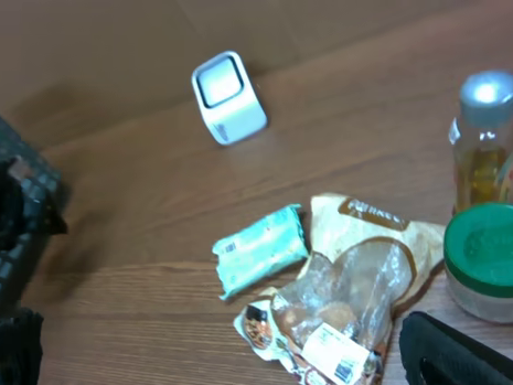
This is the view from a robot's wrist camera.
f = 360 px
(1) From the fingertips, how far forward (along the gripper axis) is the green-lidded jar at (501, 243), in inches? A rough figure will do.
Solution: approximately 6 inches
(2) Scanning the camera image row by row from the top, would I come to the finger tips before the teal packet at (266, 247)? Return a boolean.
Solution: false
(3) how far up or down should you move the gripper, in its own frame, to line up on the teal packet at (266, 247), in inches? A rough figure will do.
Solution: 6 inches down
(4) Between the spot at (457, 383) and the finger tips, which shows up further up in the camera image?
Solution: the finger tips
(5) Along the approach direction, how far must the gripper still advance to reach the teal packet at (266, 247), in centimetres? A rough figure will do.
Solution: approximately 28 centimetres
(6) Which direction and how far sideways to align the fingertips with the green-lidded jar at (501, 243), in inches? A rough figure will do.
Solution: 7 inches to the right
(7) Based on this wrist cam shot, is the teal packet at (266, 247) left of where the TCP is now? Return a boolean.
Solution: false
